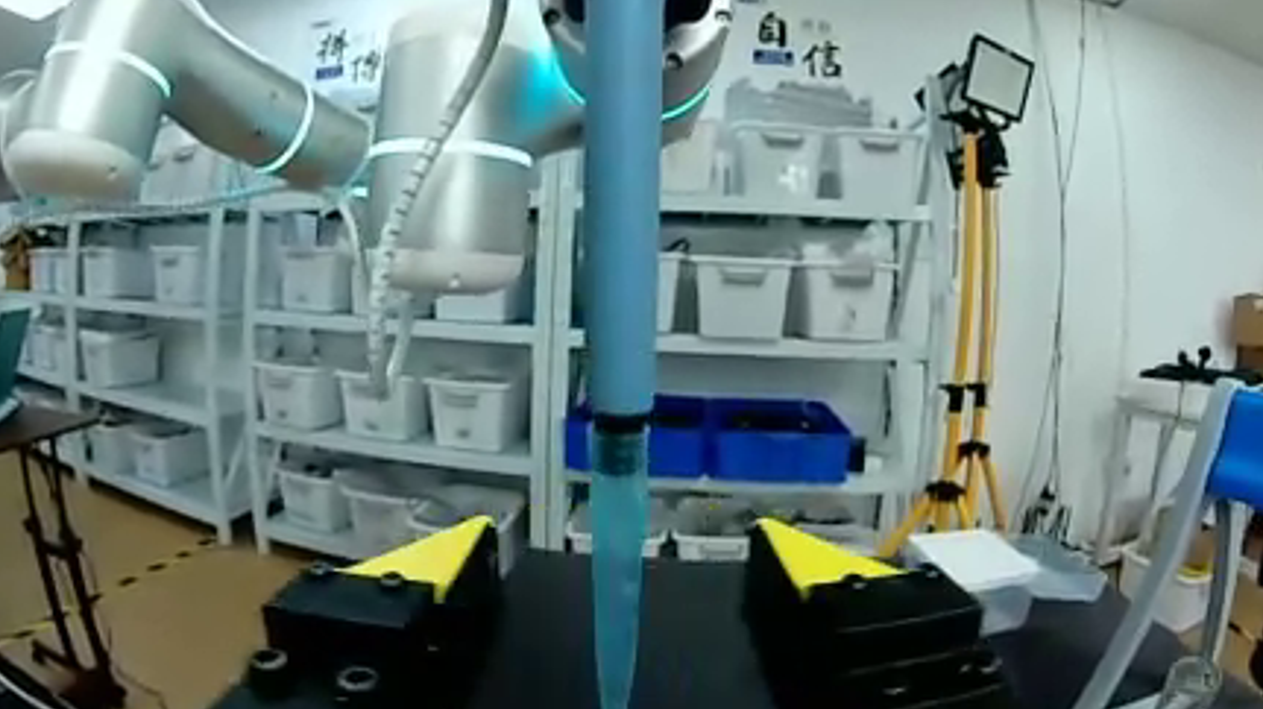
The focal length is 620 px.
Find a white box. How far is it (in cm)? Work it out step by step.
Position in the image: (742, 291)
Endpoints: (698, 297), (786, 297)
Apparent size = 786 - 698 = 88 px
True size ≈ 25.0 cm
Depth = focal length × true size / apparent size = 620 × 25.0 / 88 = 176.1 cm
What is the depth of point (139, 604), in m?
1.37
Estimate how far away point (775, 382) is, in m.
2.30
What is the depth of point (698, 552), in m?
1.77
